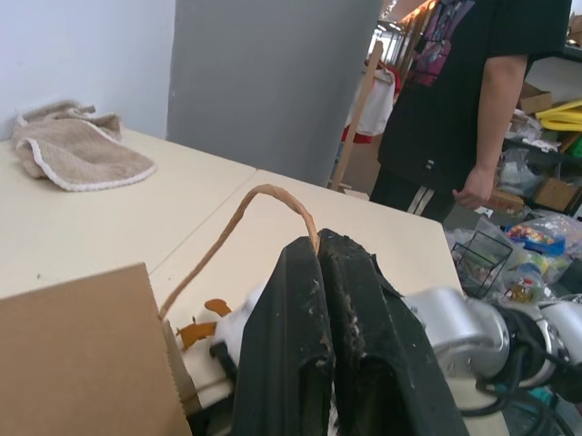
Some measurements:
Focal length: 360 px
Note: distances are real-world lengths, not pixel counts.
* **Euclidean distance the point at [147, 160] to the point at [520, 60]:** 83.0 centimetres
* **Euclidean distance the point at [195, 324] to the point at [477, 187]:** 80.2 centimetres
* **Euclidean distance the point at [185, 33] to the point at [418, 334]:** 105.6 centimetres
